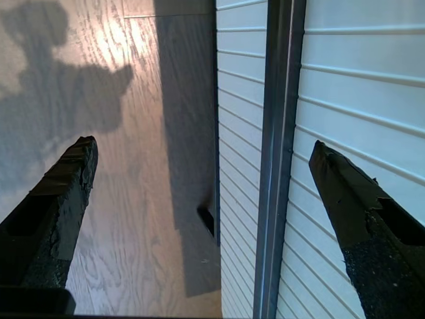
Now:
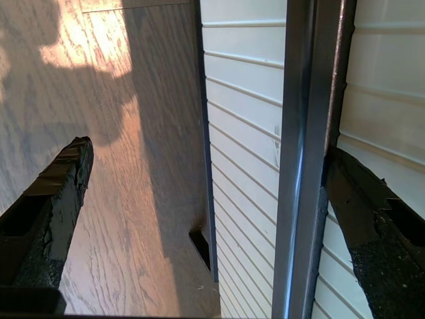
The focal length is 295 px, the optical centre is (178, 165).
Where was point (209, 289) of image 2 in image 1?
[212, 264]
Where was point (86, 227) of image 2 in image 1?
[112, 195]
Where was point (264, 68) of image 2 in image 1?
[258, 58]
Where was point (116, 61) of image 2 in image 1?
[147, 57]
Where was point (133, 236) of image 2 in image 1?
[150, 207]
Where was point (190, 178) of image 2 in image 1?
[201, 160]
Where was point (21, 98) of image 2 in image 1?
[71, 83]
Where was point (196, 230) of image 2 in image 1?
[204, 206]
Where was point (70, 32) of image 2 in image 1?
[113, 32]
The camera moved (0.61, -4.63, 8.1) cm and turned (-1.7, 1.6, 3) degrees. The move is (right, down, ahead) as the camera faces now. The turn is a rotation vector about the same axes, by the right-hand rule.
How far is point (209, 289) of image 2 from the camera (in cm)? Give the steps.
Same point in image 1: (212, 264)
Lens distortion: small
With the camera's turn undone = (212, 264) rotated by (1.7, -1.6, -3) degrees = (208, 252)
Disparity in y = 252 - 289 = -37 px
Pixels from centre = 252 - 165 = 87 px
Depth = (focal length · move down - pixels from centre · move ahead) / disparity = (295 · (-4.63) - 87 · 8.1) / (-37) = (-1365.85 - 704.7) / (-37) = -2070.55 / (-37) = 56.0 cm
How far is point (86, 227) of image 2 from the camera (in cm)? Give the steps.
Same point in image 1: (112, 195)
Lens distortion: small
With the camera's turn undone = (112, 195) rotated by (1.7, -1.6, -3) degrees = (105, 190)
Disparity in y = 190 - 227 = -37 px
Pixels from centre = 190 - 165 = 25 px
Depth = (focal length · move down - pixels from centre · move ahead) / disparity = (295 · (-4.63) - 25 · 8.1) / (-37) = (-1365.85 - 202.5) / (-37) = -1568.35 / (-37) = 42.4 cm
